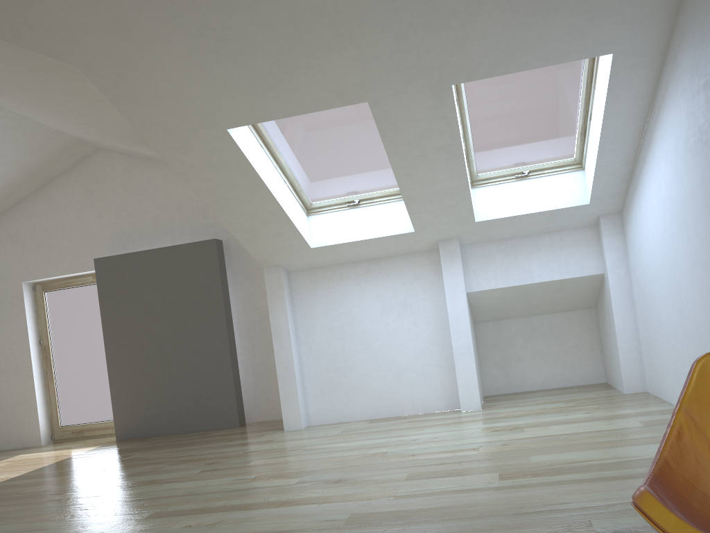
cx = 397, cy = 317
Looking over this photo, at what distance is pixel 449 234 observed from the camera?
6037mm

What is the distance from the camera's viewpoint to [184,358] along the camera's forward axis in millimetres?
7339

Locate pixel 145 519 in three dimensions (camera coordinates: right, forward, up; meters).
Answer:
(-1.46, 3.56, -1.17)

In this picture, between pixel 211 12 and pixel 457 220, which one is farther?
pixel 457 220

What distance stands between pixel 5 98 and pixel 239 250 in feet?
9.14

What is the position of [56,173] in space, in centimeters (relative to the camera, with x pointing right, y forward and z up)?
(-436, 787, 185)

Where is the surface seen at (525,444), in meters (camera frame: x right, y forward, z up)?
(0.87, 4.21, -0.87)

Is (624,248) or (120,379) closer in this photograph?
(624,248)

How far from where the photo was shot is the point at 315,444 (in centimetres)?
534

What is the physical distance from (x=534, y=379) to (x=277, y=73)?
4.43m

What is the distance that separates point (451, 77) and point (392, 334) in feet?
9.59

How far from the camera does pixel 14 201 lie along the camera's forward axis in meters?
7.99

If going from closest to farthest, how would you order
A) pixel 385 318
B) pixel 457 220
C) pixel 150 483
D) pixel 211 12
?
pixel 211 12 < pixel 150 483 < pixel 457 220 < pixel 385 318

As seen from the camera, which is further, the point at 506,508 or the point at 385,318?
the point at 385,318

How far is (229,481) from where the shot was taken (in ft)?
14.1

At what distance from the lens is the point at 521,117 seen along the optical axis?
16.7 feet

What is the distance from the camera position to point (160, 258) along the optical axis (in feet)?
24.2

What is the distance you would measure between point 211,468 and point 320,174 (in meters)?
2.73

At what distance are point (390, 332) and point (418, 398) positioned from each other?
74 centimetres

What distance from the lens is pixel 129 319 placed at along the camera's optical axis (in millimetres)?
7455

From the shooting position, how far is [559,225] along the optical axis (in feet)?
19.8

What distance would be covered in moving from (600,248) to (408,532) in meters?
4.18

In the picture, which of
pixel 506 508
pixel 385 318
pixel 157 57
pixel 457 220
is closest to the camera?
pixel 506 508
